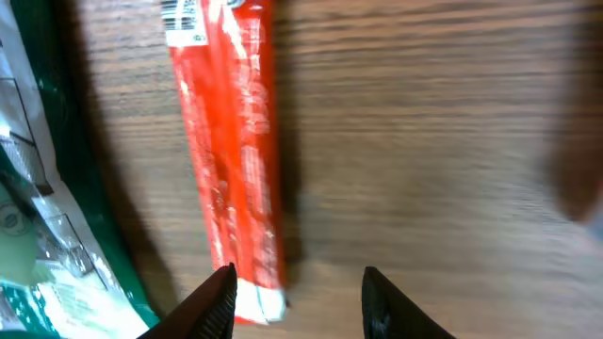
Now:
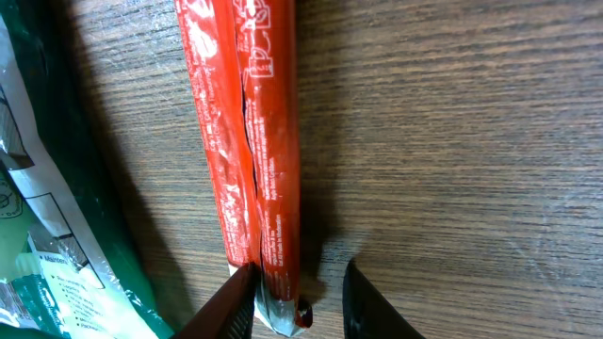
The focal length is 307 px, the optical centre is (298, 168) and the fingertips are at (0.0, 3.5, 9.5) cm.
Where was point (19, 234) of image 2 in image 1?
[29, 249]
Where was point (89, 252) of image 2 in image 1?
[95, 260]
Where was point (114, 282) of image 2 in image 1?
[115, 284]
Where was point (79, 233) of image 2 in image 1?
[87, 244]
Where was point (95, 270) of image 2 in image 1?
[100, 275]
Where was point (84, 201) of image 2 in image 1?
[91, 218]
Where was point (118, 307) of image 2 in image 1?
[116, 303]
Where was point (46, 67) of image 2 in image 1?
[66, 115]
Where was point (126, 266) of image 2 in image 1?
[123, 270]
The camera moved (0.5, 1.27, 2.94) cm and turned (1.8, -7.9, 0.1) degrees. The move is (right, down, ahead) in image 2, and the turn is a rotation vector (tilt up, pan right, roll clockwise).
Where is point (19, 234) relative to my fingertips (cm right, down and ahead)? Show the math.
In image 1: (29, 249)
Lens distortion: small
Without the rotation = (29, 249) rotated by (-1.8, 7.9, -0.1) degrees = (94, 251)
Parallax in x = 94 - 19 = 75 px
Pixels from centre = 94 - 298 = -204 px
Depth = (focal length * move right - pixels from centre * move ahead) / parallax = (307 * 0.5 - (-204) * 2.94) / 75 = (153.5 - (-599.76)) / 75 = 753.26 / 75 = 10.0 cm
Right of the camera = (x - centre x) * depth / focal length = (19 - 298) * 10.0 / 307 = -9.1 cm
Down from the camera = (y - centre y) * depth / focal length = (234 - 168) * 10.0 / 307 = 2.1 cm
From the fingertips = (right, down, depth) - fingertips = (-9.1, 2.1, 10.0) - (0.0, 3.5, 9.5) = (-9.1, -1.4, 0.5) cm
Between the fingers? no
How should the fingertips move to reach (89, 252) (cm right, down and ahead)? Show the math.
In image 1: (95, 260)
Lens distortion: small
Without the rotation = (95, 260) rotated by (-1.8, 7.9, -0.1) degrees = (150, 263)
Parallax in x = 150 - 89 = 61 px
Pixels from centre = 150 - 298 = -148 px
Depth = (focal length * move right - pixels from centre * move ahead) / parallax = (307 * 0.5 - (-148) * 2.94) / 61 = (153.5 - (-435.12)) / 61 = 588.62 / 61 = 9.6 cm
Right of the camera = (x - centre x) * depth / focal length = (89 - 298) * 9.6 / 307 = -6.5 cm
Down from the camera = (y - centre y) * depth / focal length = (252 - 168) * 9.6 / 307 = 2.6 cm
From the fingertips = (right, down, depth) - fingertips = (-6.5, 2.6, 9.6) - (0.0, 3.5, 9.5) = (-6.5, -0.9, 0.1) cm
Between the fingers? no
